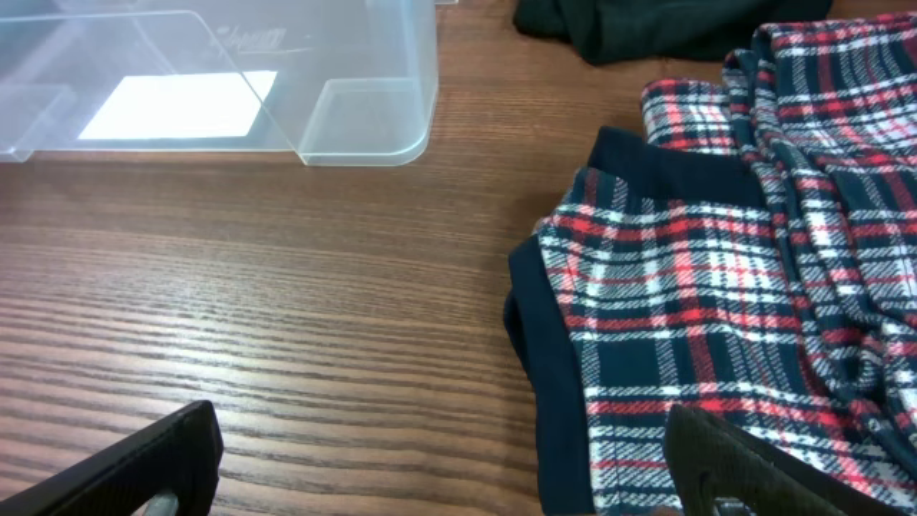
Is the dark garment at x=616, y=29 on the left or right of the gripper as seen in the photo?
right
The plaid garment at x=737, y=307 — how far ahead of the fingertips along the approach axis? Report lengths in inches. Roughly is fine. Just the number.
3
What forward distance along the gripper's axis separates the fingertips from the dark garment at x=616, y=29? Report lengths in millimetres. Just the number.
246
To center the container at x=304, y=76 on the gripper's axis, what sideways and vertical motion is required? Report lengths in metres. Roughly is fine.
0.07 to the left, 0.06 up
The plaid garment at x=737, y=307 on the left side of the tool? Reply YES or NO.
NO
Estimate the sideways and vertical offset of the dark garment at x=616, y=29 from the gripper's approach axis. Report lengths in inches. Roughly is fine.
4 to the right, 3 up
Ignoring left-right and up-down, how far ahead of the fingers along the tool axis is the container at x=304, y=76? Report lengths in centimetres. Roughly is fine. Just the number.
16
